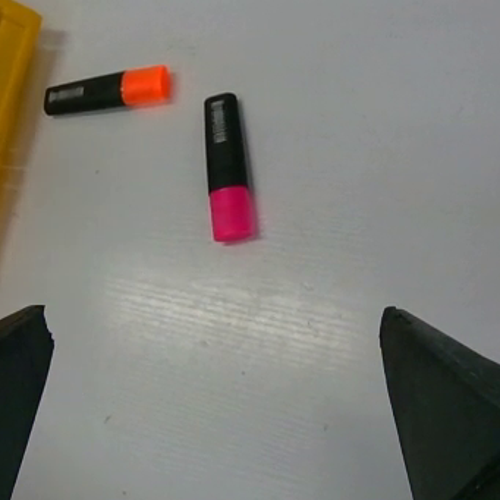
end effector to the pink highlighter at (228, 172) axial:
20.1 cm
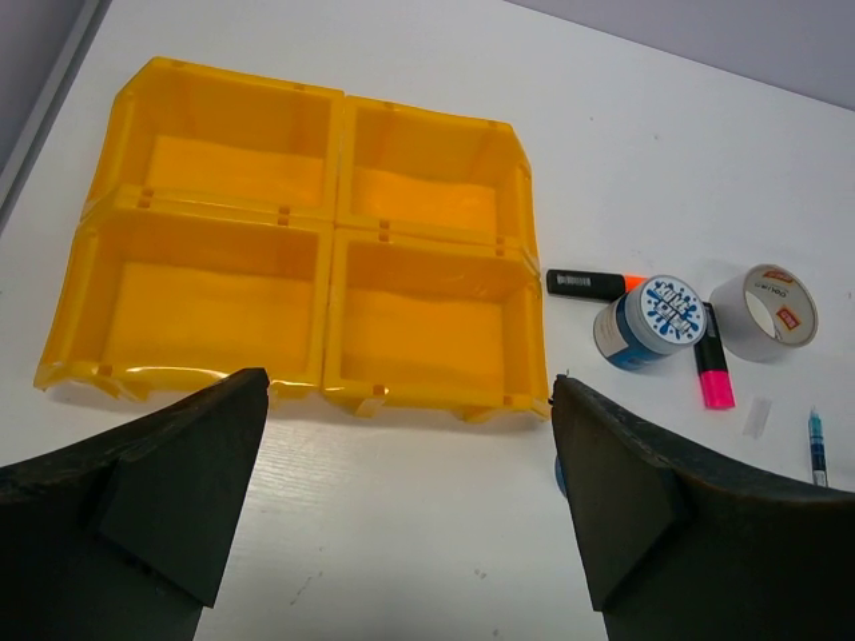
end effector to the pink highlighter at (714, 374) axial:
18.9 cm
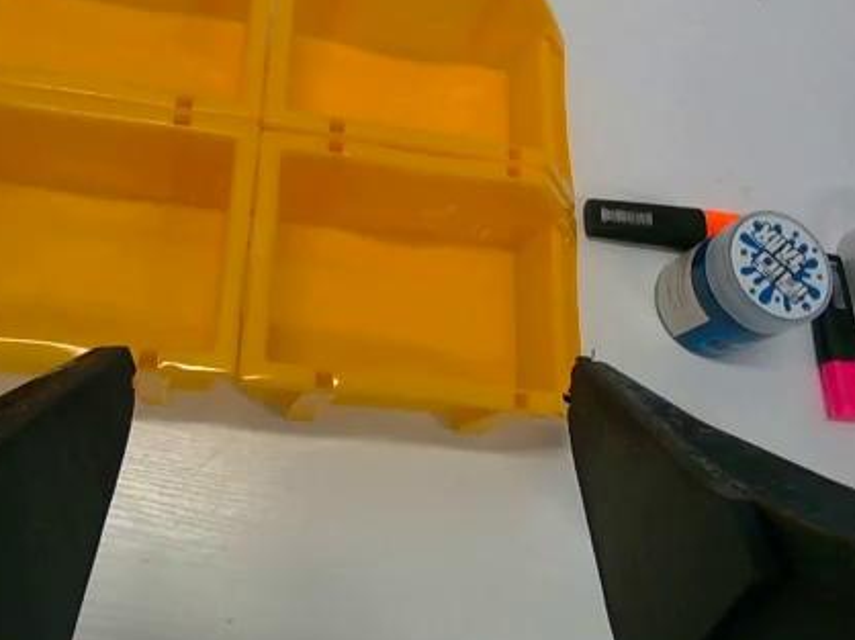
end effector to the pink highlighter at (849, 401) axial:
16.1 cm
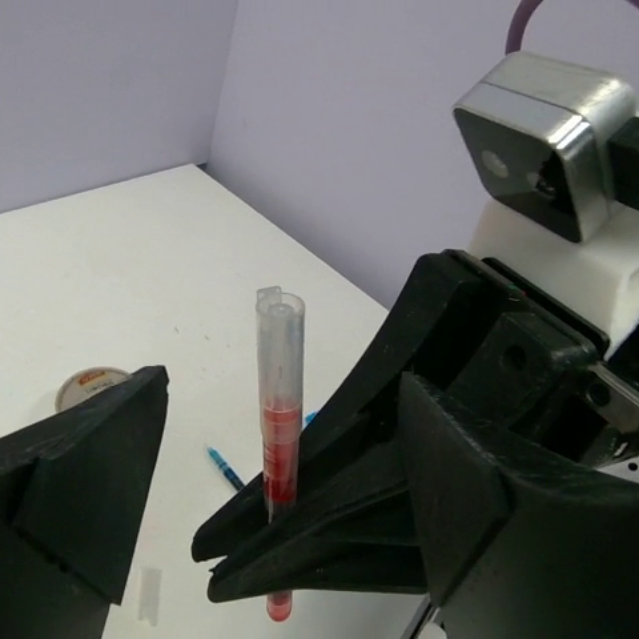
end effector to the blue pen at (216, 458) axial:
14.9 cm
